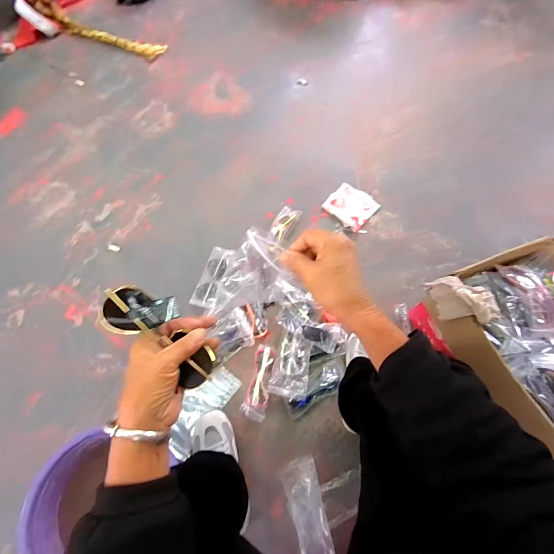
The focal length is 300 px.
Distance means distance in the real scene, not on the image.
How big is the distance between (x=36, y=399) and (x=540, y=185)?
6.157ft

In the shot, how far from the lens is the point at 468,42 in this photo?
1411 mm

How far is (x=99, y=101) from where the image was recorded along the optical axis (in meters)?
1.225

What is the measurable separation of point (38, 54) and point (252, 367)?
162.0 cm

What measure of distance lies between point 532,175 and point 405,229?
29.92 inches

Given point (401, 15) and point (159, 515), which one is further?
point (401, 15)

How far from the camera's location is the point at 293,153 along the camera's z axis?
3.689 feet

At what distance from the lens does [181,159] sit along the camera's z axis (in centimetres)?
106.1

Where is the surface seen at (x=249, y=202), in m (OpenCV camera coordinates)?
(-0.095, -0.252, 1.036)

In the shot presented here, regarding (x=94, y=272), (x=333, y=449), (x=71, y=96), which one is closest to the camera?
(x=333, y=449)

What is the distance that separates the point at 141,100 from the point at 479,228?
52.92 inches

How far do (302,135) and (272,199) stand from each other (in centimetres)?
31.8

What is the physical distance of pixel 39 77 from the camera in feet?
4.116

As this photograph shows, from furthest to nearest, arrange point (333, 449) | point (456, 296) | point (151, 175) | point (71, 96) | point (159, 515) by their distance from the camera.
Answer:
1. point (71, 96)
2. point (151, 175)
3. point (333, 449)
4. point (456, 296)
5. point (159, 515)

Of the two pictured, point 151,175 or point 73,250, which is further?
point 151,175

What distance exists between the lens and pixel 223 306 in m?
0.360

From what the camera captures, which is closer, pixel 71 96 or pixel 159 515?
pixel 159 515

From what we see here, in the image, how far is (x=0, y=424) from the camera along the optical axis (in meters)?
0.717

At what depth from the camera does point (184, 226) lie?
993 millimetres

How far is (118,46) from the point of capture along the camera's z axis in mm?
1343

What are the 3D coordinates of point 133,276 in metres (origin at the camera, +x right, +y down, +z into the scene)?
(-0.429, -0.002, 0.910)

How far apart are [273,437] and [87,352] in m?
0.532

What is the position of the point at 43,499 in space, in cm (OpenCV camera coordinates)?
(-45.4, 43.2, 59.0)
